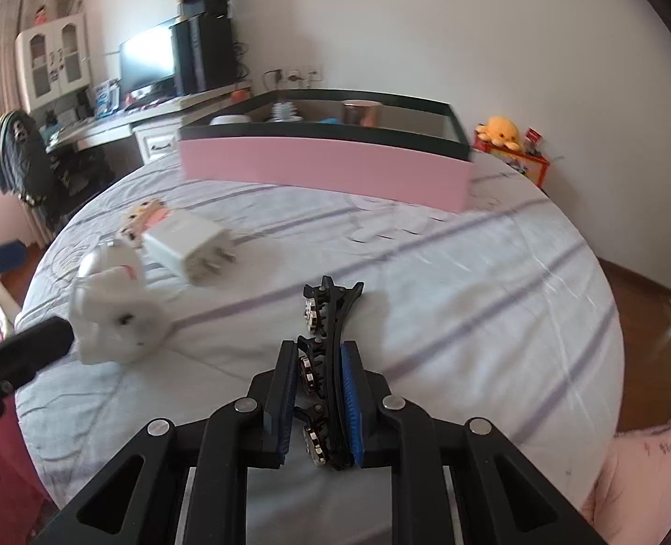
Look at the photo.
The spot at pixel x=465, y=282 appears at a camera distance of 6.2 in.
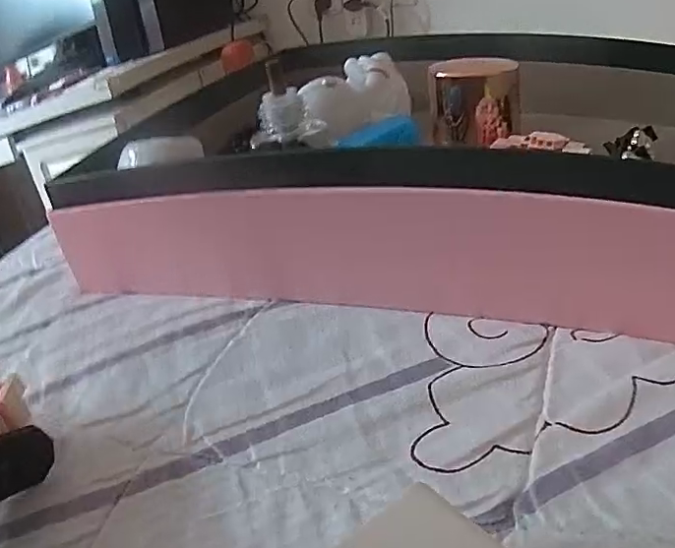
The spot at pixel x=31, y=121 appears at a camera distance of 42.9 in.
